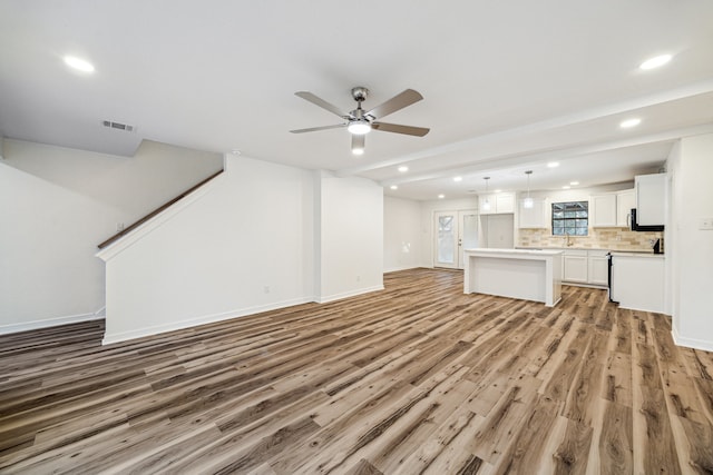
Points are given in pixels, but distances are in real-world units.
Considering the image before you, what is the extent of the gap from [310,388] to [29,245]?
4618 mm

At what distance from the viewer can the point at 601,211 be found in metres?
6.46

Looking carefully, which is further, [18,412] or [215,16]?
[18,412]

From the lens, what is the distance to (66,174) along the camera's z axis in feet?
13.5

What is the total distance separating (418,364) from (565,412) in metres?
1.19

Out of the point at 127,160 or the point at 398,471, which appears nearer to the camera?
the point at 398,471

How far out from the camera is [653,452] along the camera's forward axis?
5.46 ft

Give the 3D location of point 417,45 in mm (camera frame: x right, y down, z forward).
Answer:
(416, -1321, 1886)

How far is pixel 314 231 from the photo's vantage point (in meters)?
5.43

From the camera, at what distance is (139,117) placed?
3039 mm

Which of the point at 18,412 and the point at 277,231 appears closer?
the point at 18,412

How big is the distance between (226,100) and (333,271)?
142 inches

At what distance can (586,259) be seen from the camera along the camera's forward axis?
653cm

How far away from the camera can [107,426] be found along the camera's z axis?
1932 mm

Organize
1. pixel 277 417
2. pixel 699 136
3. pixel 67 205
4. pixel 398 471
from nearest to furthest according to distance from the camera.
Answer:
pixel 398 471 → pixel 277 417 → pixel 699 136 → pixel 67 205

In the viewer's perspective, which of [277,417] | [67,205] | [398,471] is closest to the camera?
[398,471]

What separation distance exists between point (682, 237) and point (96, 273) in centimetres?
802

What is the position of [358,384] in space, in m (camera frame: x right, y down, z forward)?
(0.01, 1.30, 2.43)

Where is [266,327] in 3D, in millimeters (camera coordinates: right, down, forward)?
(-1276, 1283, 3912)

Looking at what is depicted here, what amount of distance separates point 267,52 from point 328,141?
1807 millimetres

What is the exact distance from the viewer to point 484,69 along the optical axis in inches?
85.3

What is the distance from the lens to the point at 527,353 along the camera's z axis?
3.03m

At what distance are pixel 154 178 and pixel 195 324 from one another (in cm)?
267
